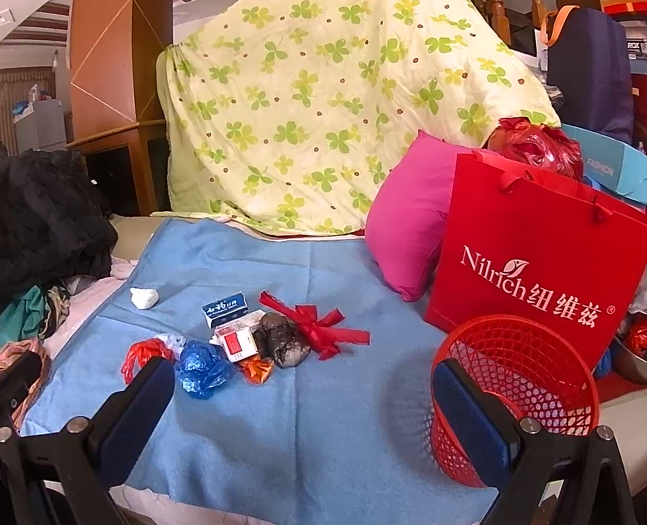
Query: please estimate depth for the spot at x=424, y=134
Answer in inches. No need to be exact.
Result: Around 33 inches.
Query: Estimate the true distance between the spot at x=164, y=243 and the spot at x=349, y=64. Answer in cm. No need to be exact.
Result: I get 93 centimeters.
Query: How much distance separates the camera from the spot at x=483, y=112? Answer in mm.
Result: It's about 612 millimeters away.
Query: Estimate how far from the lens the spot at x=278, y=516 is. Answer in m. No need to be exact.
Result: The depth is 0.26 meters.
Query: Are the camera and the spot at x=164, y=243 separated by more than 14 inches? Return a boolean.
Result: True
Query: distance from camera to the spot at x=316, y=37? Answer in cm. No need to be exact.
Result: The spot at x=316, y=37 sits about 97 centimeters away.
